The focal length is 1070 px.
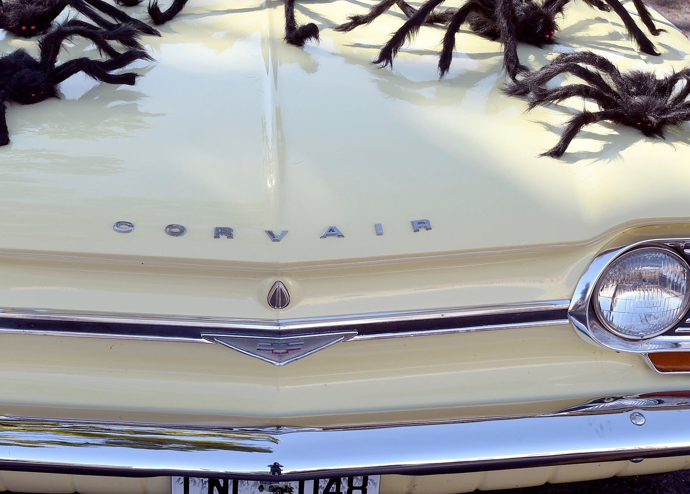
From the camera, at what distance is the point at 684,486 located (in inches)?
111

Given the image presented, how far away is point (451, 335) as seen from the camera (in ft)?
6.75

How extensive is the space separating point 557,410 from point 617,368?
0.15 meters

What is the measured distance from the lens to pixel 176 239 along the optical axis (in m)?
1.90

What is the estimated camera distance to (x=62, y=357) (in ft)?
6.59

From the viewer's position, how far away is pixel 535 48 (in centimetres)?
264

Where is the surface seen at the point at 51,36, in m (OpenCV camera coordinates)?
(-0.67, -0.48, 2.39)

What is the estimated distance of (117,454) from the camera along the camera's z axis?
1.93 meters

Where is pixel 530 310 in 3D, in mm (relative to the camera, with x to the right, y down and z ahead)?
(344, 116, 2036)

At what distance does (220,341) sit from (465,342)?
47 centimetres

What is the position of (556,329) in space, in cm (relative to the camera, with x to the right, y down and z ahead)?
(40, 15, 208)

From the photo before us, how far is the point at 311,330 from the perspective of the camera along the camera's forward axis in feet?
6.45

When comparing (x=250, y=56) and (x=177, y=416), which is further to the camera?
(x=250, y=56)

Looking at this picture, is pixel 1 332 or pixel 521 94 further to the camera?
pixel 521 94

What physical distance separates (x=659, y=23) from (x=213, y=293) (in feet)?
5.41

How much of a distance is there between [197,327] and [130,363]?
6.4 inches

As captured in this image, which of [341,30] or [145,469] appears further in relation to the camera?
[341,30]

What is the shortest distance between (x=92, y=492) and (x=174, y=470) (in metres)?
0.23

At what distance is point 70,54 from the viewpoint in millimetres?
2487

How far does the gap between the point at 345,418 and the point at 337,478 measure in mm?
124

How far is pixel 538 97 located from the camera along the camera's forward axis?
2.30m
